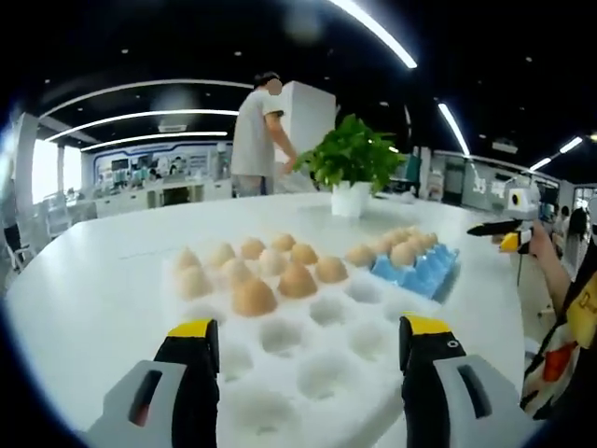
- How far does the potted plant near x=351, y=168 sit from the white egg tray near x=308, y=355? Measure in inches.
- 21.6 inches
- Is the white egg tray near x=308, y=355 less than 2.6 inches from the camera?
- no
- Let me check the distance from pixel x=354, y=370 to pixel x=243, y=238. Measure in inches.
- 15.0 inches
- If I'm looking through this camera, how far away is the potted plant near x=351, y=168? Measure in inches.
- 22.8 inches
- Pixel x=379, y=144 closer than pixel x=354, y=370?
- no
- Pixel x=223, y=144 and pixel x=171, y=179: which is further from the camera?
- pixel x=223, y=144
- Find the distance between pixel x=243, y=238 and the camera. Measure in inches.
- 17.5 inches
